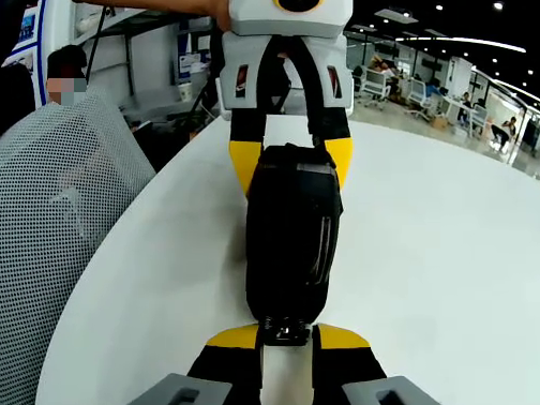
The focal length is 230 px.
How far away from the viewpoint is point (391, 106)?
401.6 cm

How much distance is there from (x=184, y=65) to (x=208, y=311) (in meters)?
2.593

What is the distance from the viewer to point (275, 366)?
105 millimetres

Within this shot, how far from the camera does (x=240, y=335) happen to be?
3.41 inches

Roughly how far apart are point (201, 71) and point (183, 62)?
4.888ft

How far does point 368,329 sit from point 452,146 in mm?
590

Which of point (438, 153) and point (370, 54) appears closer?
point (438, 153)

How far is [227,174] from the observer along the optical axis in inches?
11.00

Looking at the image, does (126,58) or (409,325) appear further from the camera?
(126,58)

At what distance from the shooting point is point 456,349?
0.093 m

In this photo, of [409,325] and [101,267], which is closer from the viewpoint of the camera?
[409,325]

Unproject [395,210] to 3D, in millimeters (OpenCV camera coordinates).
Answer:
(137, 8, 221)

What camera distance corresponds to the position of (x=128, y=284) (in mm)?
147

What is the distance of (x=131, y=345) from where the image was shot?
0.352 feet

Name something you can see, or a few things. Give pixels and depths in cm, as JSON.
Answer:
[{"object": "small metal end hook", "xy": [284, 332], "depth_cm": 11.1}, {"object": "case", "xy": [289, 224], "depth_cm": 10.5}]

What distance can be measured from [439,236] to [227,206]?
0.225m

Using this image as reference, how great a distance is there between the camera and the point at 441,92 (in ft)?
11.133

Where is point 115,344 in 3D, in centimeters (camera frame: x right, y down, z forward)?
(-10.9, 9.4, 10.5)
